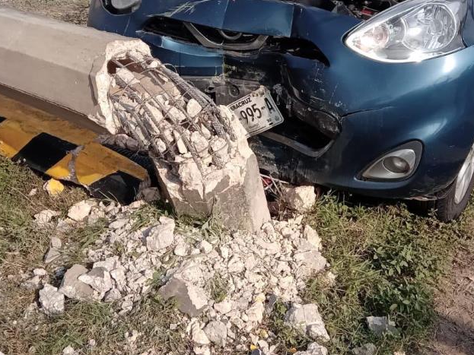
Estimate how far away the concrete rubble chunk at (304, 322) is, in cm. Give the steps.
Opposite edges: (284, 323), (324, 323)
Physical size ≈ 14.2 cm
Apparent size = 324 − 284 = 40 px
Focal length ≈ 650 px
Distance = focal length × physical size / apparent size = 650 × 14.2 / 40 = 230.8 cm
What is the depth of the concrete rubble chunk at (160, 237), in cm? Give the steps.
Opposite edges: (160, 221), (160, 250)
Physical size ≈ 11.8 cm
Apparent size = 250 − 221 = 29 px
Distance = focal length × physical size / apparent size = 650 × 11.8 / 29 = 264.5 cm
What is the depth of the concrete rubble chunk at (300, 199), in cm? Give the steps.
Opposite edges: (280, 197), (316, 197)
Physical size ≈ 16.5 cm
Apparent size = 316 − 280 = 36 px
Distance = focal length × physical size / apparent size = 650 × 16.5 / 36 = 297.9 cm
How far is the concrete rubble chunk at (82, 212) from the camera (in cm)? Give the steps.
Opposite edges: (85, 200), (74, 221)
Physical size ≈ 10.8 cm
Apparent size = √((85 − 74)² + (221 − 200)²) = 24 px
Distance = focal length × physical size / apparent size = 650 × 10.8 / 24 = 292.5 cm
